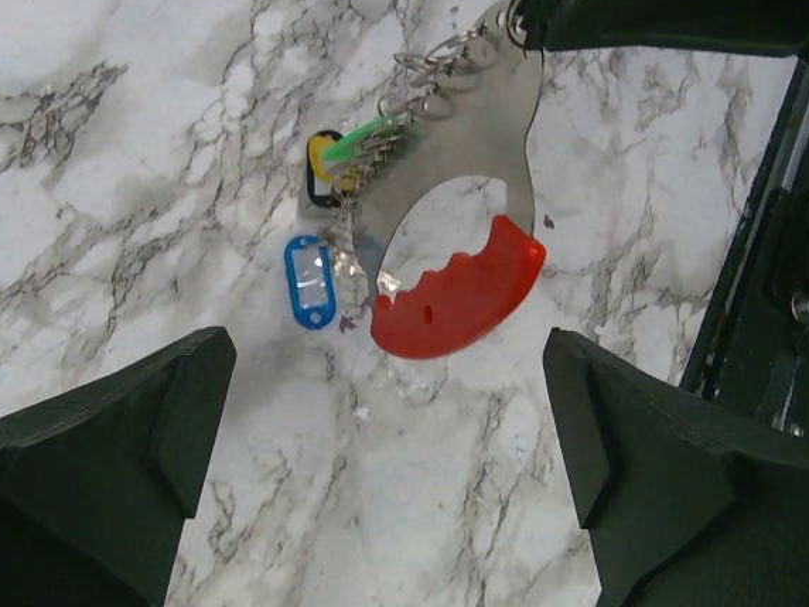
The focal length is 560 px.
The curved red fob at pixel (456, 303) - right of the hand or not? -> Yes.
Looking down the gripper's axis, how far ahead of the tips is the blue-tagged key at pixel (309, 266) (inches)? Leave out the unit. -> 4.2
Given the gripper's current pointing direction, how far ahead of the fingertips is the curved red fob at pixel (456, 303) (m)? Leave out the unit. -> 0.014
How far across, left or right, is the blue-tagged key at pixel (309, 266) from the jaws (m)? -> 0.047 to the left
